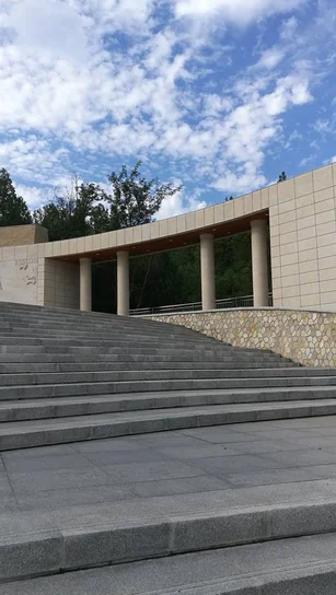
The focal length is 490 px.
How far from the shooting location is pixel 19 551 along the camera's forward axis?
2.33 metres

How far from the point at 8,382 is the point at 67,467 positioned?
348cm

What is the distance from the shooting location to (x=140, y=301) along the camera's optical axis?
35.0 metres

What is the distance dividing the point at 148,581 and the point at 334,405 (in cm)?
583

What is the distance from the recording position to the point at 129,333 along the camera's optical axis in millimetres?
14609

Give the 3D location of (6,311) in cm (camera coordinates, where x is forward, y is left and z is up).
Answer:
(1433, 473, -40)

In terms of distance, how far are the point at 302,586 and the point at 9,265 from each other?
28125 millimetres

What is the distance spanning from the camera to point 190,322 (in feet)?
66.1

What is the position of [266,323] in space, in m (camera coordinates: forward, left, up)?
(16.94, -3.38, -0.88)

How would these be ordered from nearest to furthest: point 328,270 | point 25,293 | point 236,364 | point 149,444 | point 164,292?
point 149,444, point 236,364, point 328,270, point 25,293, point 164,292

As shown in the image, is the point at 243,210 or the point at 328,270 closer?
the point at 328,270

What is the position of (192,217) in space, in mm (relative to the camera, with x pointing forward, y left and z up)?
(22520, -1101, 3682)

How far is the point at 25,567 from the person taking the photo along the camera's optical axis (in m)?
2.35

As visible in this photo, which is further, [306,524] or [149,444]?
[149,444]

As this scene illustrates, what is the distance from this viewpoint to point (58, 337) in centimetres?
1119

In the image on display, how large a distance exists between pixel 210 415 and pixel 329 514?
334cm

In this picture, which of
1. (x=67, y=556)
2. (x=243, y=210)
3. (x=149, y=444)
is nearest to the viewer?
(x=67, y=556)

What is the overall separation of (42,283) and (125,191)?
19637 millimetres

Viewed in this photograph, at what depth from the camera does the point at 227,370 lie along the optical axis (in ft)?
32.9

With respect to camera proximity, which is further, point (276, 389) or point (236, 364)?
point (236, 364)

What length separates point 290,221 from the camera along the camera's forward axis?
18.1 meters

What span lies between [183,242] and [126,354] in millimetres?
16020

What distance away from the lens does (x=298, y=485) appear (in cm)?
347
